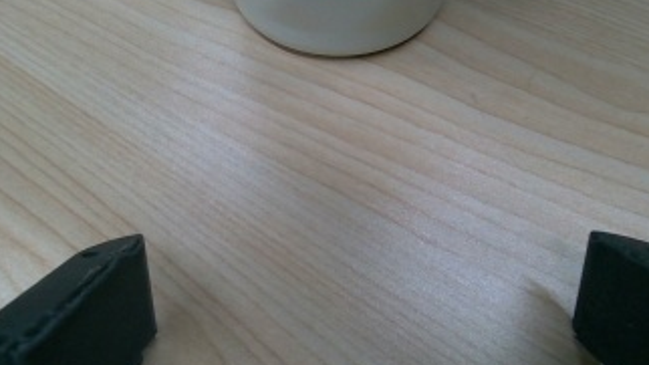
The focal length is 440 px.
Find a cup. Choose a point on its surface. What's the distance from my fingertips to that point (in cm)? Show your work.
Where the fingertips would meet: at (360, 241), depth ~ 11.2 cm
Cup: at (331, 15), depth ~ 12.1 cm
Forward = object depth - fingertip depth = 12.1 - 11.2 = 0.9 cm
Right of the fingertips ~ -0.7 cm
Down from the fingertips ~ -6.2 cm
Distance = sqrt(forward**2 + right**2 + down**2) = sqrt(0.9**2 + (-0.7)**2 + (-6.2)**2) = 6.3 cm
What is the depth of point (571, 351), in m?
0.095
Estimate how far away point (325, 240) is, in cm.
10.7
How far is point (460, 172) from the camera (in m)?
0.116
